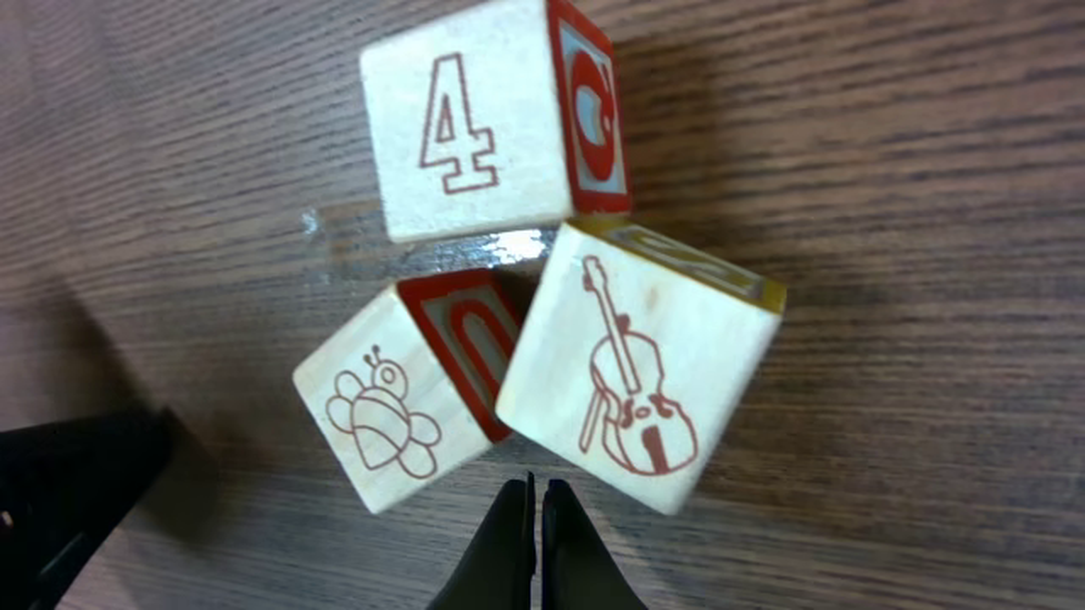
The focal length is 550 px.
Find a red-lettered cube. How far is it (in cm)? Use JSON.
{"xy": [492, 85], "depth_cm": 7.1}
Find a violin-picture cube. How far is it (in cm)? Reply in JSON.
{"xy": [653, 319], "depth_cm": 6.8}
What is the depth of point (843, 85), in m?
0.081
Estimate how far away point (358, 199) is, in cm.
12.2
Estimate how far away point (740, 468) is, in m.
0.097
